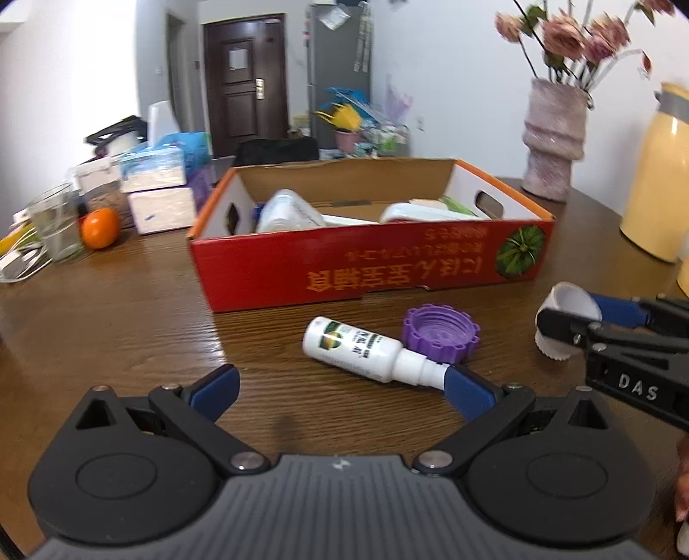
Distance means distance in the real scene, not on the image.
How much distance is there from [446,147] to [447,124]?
126 mm

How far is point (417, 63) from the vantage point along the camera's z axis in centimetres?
157.5

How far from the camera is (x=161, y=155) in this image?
13.60 inches

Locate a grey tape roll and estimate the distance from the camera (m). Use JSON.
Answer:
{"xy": [569, 302], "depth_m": 0.187}

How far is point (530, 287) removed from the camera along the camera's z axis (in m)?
0.288

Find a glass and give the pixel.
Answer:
(58, 224)

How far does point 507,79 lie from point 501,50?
5.15 inches

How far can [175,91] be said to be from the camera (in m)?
2.800

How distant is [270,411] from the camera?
0.186 metres

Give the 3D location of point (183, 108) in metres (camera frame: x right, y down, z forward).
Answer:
(-1.897, -2.127, 3.059)

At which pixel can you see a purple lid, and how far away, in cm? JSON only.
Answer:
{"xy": [442, 332], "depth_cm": 22.3}

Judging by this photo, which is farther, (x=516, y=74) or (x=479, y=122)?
(x=479, y=122)

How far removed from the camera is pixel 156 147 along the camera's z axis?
347 millimetres

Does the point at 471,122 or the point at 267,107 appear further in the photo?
the point at 267,107

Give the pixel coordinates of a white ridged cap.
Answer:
[556,345]

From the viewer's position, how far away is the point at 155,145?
0.349m

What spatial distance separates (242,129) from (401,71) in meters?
3.010

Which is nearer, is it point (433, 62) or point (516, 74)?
point (516, 74)

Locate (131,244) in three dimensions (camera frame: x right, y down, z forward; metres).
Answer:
(-0.300, -0.062, 0.383)

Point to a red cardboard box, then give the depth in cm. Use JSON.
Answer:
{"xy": [370, 263], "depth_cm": 25.4}

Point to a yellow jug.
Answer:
(659, 177)

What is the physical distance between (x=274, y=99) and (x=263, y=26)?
1.153 m

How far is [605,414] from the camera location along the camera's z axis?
6.3cm
